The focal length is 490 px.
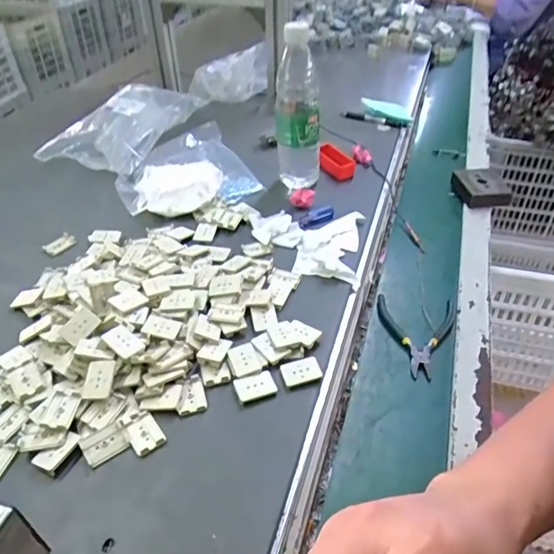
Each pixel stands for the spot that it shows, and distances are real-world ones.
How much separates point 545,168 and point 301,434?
1169mm

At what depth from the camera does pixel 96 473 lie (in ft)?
1.391

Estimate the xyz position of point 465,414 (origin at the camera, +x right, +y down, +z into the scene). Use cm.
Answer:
(18.7, 13.7, 49.1)

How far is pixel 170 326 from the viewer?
0.516 meters

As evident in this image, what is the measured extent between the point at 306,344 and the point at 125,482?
0.211 meters

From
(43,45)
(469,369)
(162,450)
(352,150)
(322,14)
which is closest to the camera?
(162,450)

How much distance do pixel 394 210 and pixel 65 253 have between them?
18.55 inches

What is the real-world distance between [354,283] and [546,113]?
101.6cm

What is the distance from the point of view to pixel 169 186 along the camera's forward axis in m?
0.670

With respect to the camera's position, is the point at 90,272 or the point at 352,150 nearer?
the point at 90,272

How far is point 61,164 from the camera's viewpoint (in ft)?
2.598

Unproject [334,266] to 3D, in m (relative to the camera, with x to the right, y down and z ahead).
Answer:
(0.069, -0.012, 0.587)

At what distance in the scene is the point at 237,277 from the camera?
0.563 meters

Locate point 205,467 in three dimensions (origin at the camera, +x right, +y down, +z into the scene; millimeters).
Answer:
(-61, 165, 426)

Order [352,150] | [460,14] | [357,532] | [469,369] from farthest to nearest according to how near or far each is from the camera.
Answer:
[460,14], [352,150], [469,369], [357,532]

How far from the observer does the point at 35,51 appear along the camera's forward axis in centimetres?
208.4

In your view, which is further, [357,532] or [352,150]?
[352,150]

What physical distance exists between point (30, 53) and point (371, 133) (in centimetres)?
182.0

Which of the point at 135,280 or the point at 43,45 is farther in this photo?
the point at 43,45

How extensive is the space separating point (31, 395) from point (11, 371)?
0.034 metres

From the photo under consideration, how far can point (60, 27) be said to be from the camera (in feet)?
7.172

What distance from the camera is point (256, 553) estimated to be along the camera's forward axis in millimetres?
370

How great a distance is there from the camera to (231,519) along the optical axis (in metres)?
0.390
